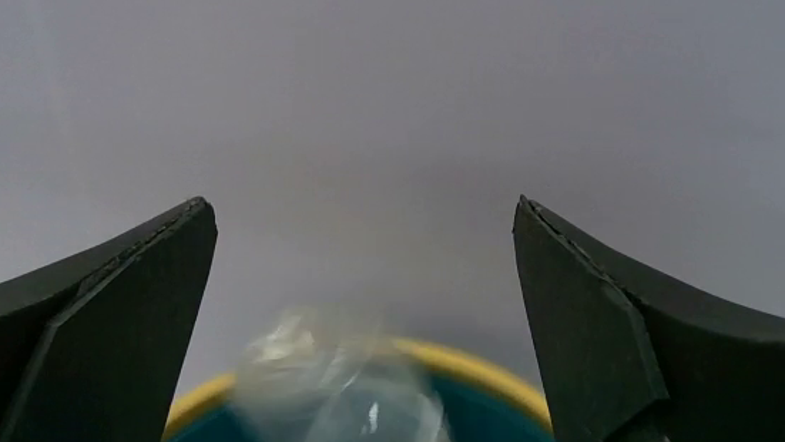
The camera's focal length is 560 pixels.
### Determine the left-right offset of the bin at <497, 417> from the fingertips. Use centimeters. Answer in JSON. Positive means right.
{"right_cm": 6.2}

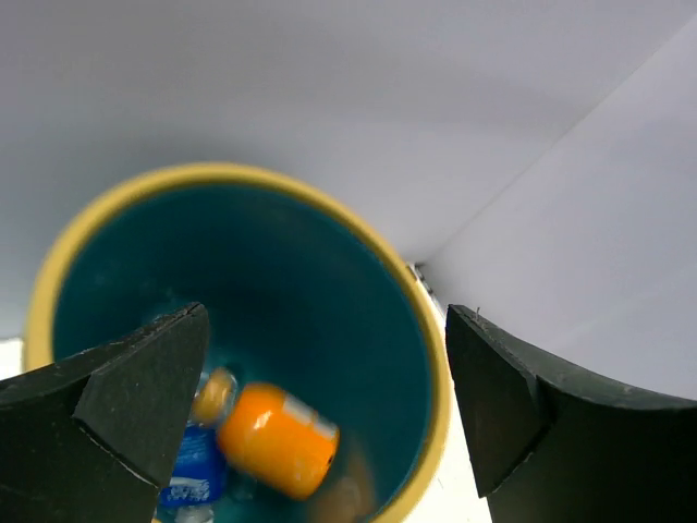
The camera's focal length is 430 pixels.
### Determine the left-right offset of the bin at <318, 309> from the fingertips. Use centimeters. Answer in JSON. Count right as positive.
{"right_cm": -1.5}

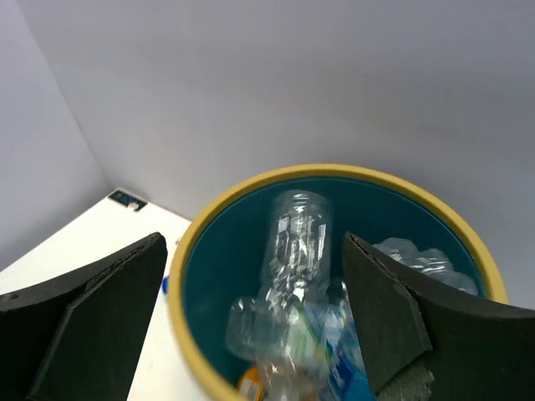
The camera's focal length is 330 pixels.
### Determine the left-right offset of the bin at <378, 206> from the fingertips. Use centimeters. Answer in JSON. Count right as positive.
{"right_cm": 12.0}

